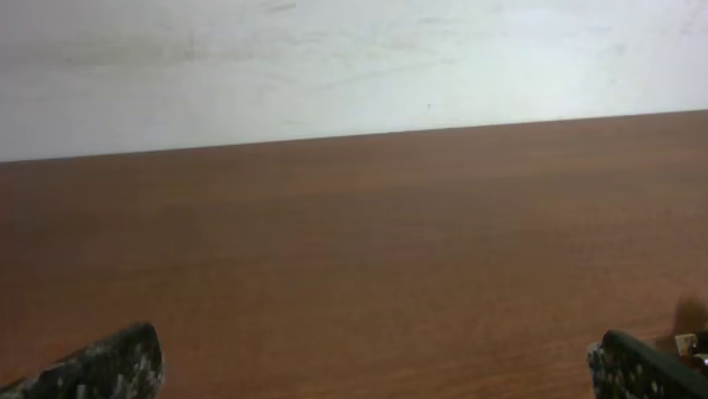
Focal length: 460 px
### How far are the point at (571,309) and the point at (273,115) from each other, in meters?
approx. 0.434 m

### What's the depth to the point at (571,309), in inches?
approx. 12.8 in

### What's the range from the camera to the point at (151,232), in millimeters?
approx. 449 mm

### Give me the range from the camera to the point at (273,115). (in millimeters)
approx. 610 mm

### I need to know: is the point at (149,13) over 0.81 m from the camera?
nope

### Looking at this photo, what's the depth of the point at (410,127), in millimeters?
approx. 627 mm

